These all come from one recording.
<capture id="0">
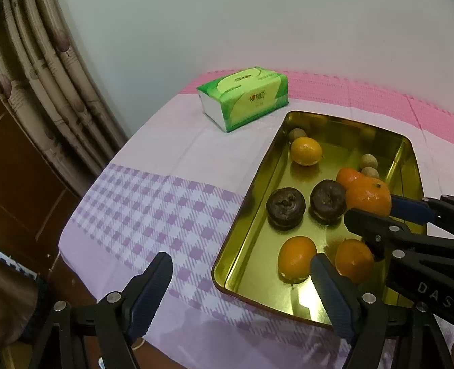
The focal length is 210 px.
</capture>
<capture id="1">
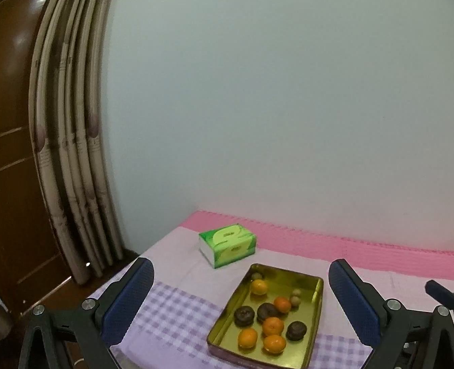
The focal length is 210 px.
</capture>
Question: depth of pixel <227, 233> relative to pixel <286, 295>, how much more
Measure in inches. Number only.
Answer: 5.9

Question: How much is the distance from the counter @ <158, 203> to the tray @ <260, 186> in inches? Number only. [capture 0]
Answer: 5.5

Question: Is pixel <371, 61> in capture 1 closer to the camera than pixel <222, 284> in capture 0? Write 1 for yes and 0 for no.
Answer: 0

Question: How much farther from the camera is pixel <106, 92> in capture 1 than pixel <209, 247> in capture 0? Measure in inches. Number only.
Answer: 28.1

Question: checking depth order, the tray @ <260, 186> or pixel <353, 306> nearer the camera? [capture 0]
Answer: pixel <353, 306>

